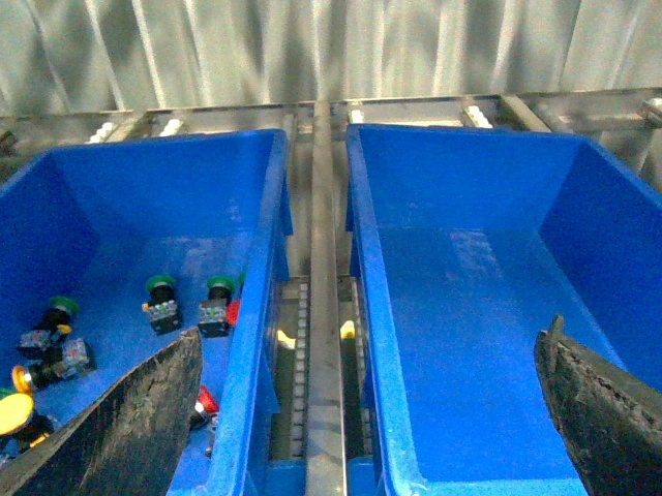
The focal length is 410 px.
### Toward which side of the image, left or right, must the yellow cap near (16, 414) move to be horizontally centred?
right

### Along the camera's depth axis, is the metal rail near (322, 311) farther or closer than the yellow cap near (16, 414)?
farther

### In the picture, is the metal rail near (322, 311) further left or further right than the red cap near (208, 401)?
right

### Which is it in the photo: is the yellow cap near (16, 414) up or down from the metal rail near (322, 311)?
down

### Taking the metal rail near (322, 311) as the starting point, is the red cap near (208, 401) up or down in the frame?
down

